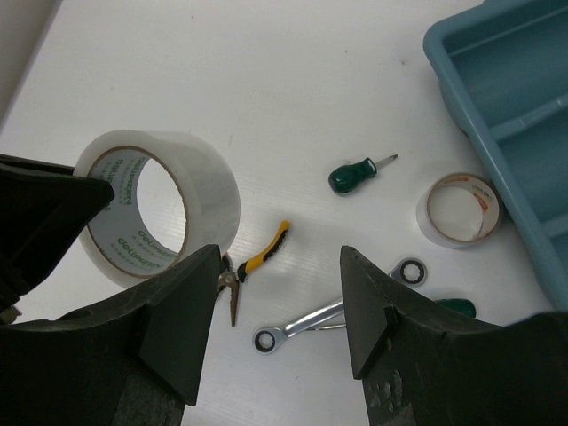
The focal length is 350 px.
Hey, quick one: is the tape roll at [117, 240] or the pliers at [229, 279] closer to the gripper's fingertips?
The tape roll.
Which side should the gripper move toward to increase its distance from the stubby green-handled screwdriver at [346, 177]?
Left.
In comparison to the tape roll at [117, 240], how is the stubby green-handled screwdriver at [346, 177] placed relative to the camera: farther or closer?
Farther.
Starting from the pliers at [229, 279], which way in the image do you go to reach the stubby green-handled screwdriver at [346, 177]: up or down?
Up.
